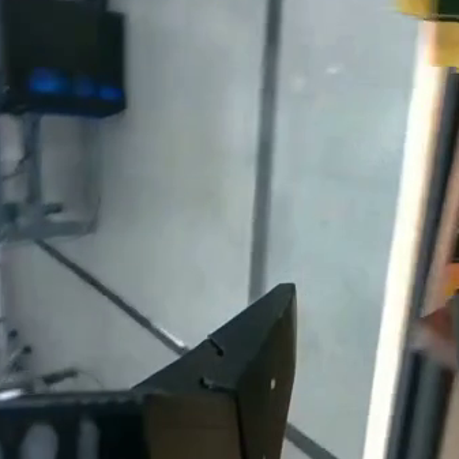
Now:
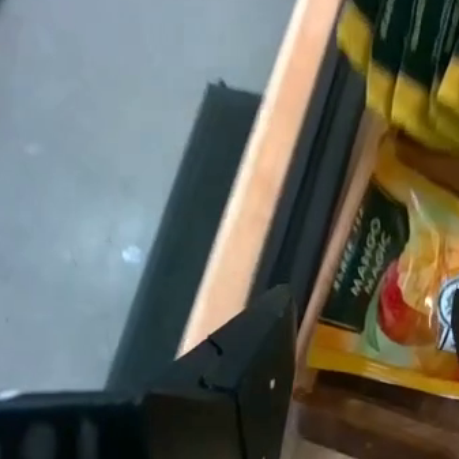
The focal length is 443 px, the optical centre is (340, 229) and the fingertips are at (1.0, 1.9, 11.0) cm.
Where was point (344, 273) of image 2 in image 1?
out of view
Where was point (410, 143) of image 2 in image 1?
out of view
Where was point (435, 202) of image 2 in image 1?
out of view
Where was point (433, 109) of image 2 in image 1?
out of view
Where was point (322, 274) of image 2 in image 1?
[450, 219]
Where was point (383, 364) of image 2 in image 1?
out of view
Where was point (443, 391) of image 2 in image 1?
out of view
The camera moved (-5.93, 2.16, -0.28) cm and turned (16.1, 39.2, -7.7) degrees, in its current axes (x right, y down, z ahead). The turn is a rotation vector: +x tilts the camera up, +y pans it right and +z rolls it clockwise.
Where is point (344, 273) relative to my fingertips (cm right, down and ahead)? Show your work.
In image 1: out of view, so can't triangulate
Depth ~ 13.4 cm
Right of the camera = (x - centre x) * depth / focal length = (344 - 340) * 13.4 / 443 = 0.1 cm
Down from the camera = (y - centre y) * depth / focal length = (273 - 229) * 13.4 / 443 = 1.3 cm
Offset = (right, down, depth) - fingertips = (0.1, 1.3, 13.4) - (1.0, 1.9, 11.0) = (-0.9, -0.6, 2.4) cm
Between the fingers? no
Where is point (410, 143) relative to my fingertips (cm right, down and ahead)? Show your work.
In image 1: out of view, so can't triangulate
Depth ~ 13.2 cm
Right of the camera = (x - centre x) * depth / focal length = (410 - 340) * 13.2 / 443 = 2.1 cm
Down from the camera = (y - centre y) * depth / focal length = (143 - 229) * 13.2 / 443 = -2.6 cm
Offset = (right, down, depth) - fingertips = (2.1, -2.6, 13.2) - (1.0, 1.9, 11.0) = (1.1, -4.5, 2.2) cm
Between the fingers? no
